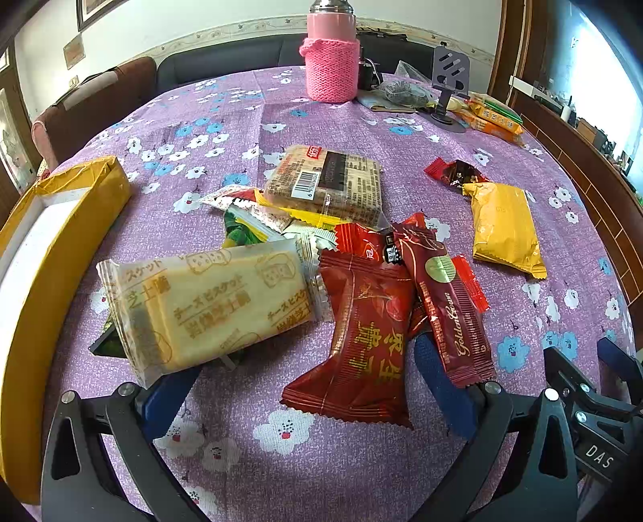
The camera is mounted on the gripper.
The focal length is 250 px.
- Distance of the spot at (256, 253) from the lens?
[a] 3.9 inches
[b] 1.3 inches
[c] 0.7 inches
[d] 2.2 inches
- [a]
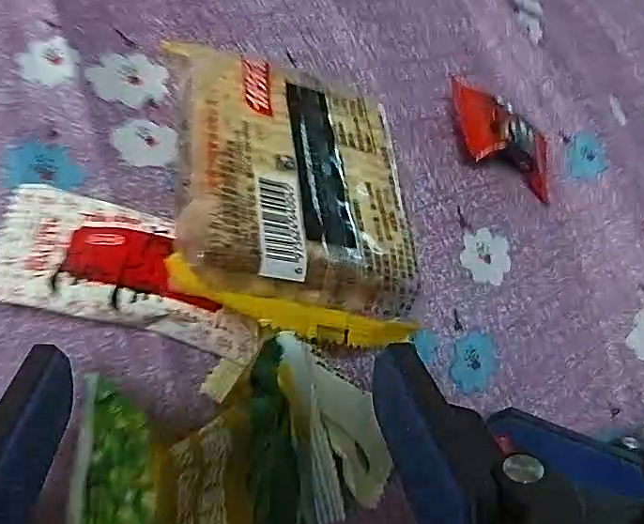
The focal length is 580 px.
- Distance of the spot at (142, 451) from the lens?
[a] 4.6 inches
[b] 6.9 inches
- [a]
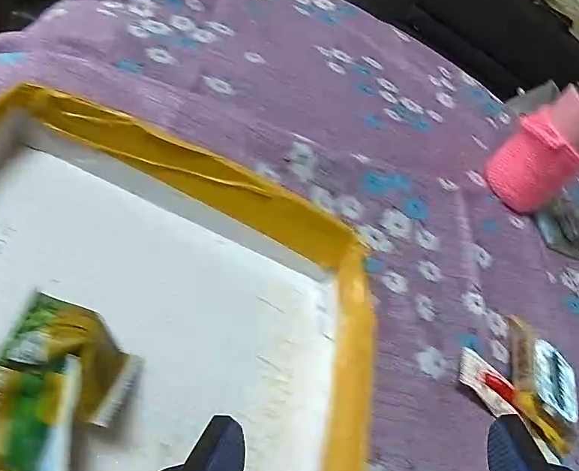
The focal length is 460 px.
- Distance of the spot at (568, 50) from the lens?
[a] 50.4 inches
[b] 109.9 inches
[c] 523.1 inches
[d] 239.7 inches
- [a]
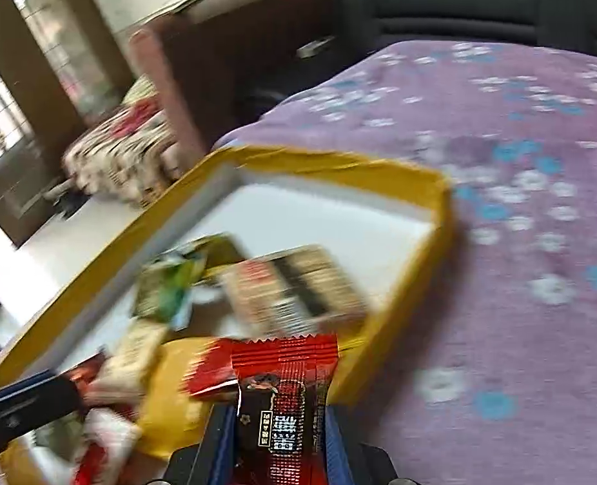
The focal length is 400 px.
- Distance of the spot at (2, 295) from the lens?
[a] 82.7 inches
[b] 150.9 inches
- [a]
